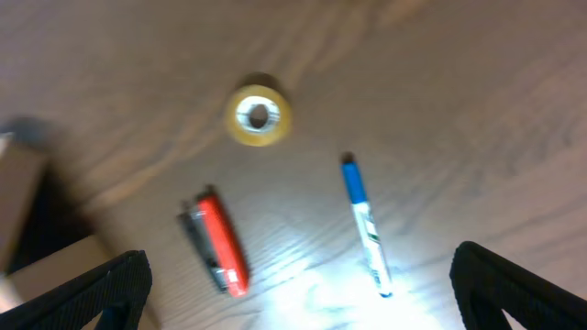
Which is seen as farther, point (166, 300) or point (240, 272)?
point (166, 300)

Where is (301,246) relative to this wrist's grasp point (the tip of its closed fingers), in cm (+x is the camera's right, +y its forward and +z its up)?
(1.1, 21.0, -5.0)

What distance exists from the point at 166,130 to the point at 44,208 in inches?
6.71

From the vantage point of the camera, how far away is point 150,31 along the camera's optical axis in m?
0.284

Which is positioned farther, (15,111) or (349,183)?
(15,111)

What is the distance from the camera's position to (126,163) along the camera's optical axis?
0.308m

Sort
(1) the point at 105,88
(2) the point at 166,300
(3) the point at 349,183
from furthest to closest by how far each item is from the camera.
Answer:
1. (2) the point at 166,300
2. (1) the point at 105,88
3. (3) the point at 349,183

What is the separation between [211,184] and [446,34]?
0.853 feet

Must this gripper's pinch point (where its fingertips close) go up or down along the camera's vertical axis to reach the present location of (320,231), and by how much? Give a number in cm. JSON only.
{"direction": "down", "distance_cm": 3.4}

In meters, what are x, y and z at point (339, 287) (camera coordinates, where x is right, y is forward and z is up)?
(0.051, 0.308, -0.129)

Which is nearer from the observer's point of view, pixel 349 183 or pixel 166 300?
pixel 349 183

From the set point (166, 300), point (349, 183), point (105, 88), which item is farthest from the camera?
point (166, 300)

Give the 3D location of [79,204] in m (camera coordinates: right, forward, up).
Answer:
(-0.230, 0.321, -0.045)

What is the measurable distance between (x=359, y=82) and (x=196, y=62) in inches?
6.10

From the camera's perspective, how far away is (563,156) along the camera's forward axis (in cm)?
26.8

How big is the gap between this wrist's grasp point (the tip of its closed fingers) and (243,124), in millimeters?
198

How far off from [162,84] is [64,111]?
11.2 cm

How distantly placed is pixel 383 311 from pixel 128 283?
0.957 feet

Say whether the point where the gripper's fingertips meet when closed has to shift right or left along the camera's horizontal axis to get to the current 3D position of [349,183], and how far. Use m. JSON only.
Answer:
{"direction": "right", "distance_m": 0.055}

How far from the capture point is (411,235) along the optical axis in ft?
0.959

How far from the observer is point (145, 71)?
0.954 ft

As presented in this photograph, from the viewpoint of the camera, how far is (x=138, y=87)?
0.965 feet

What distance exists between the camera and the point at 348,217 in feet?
0.969

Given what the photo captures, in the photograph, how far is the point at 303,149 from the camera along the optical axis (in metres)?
0.289

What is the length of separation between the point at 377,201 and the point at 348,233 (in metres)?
0.043

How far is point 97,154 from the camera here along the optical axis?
1.015 ft

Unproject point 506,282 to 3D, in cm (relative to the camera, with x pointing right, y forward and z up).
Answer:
(5.1, 6.9, -2.8)
